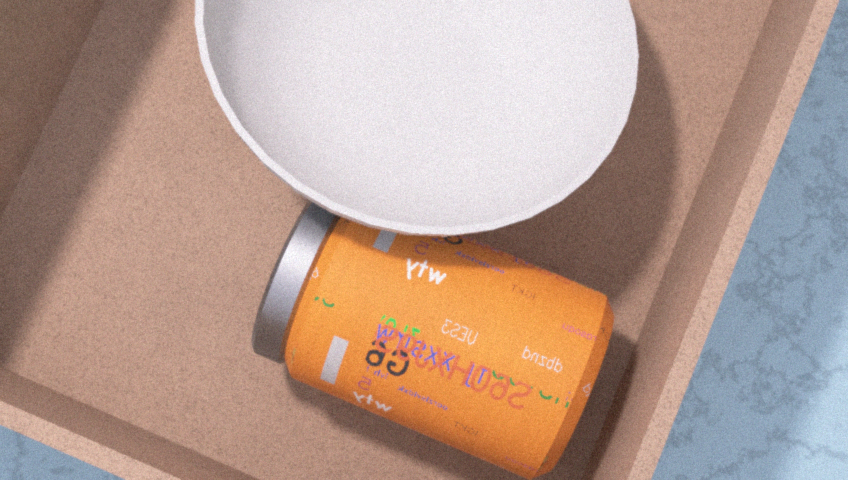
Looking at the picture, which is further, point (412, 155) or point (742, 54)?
point (742, 54)

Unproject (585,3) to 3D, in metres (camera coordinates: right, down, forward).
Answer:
(0.069, -0.101, 0.547)

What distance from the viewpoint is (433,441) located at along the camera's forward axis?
563mm

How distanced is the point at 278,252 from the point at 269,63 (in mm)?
90

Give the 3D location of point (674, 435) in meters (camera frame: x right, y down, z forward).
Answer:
(0.111, 0.087, 0.566)

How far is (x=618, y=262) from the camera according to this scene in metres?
0.573

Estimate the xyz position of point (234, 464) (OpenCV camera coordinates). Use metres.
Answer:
(-0.083, 0.099, 0.561)

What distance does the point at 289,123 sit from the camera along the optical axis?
1.722 feet

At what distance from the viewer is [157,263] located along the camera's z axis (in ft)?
1.883

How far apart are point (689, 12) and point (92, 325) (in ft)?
1.008

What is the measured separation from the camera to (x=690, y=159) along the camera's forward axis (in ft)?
1.903

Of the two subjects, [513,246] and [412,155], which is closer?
[412,155]

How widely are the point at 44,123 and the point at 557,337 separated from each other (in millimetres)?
258

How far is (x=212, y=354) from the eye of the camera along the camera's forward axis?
1.864 feet

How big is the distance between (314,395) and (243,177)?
104 millimetres

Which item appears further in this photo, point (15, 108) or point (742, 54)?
point (742, 54)

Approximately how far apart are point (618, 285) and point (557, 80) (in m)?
0.097

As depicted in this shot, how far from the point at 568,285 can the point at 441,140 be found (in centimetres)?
8.5

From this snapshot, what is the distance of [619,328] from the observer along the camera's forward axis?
56.9 centimetres

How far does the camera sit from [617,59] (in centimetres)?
53.0

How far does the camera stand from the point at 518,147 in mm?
542
